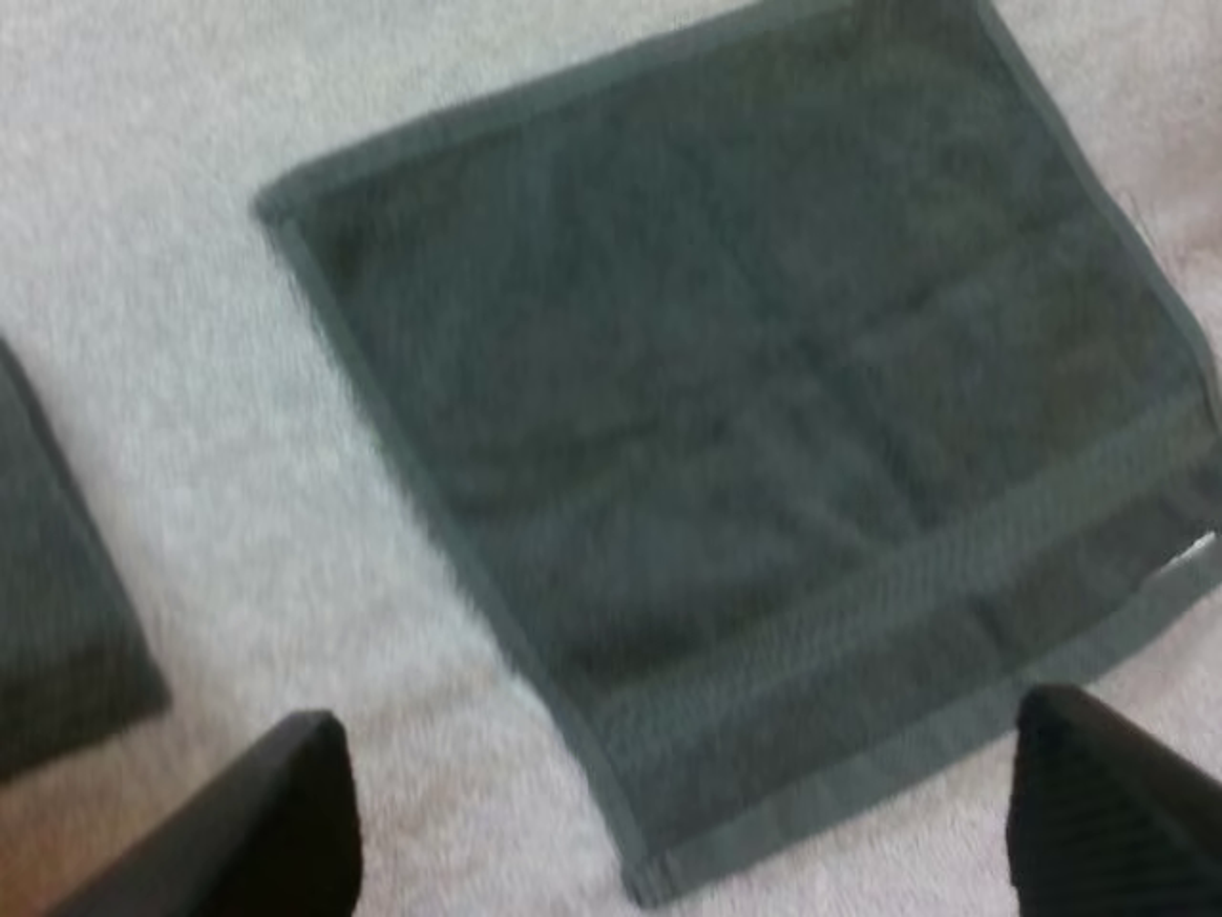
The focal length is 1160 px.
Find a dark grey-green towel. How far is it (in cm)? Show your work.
Location: (783, 381)
Edges: (608, 59), (986, 740)
Size in the image = sqrt((986 - 608)^2 + (740 - 59)^2) = 779 px
Physical size ≈ 27.9 cm
Distance = focal length * physical size / size in the image = 1160 * 27.9 / 779 = 41.5 cm
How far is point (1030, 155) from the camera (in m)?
0.464
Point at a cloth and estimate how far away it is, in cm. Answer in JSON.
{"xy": [287, 577], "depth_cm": 35.5}
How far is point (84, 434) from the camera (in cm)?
35.5
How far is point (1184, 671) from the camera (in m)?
0.417
